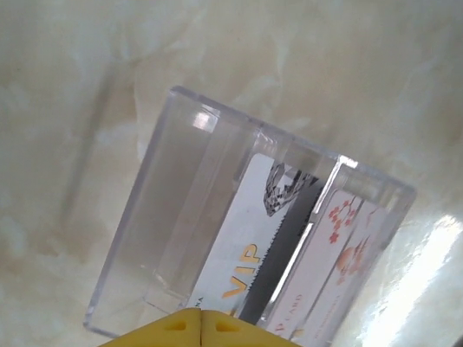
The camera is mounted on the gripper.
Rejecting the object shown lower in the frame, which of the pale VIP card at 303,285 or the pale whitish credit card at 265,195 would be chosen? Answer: the pale whitish credit card
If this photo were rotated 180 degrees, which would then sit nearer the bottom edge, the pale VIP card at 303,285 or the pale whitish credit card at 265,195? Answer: the pale whitish credit card
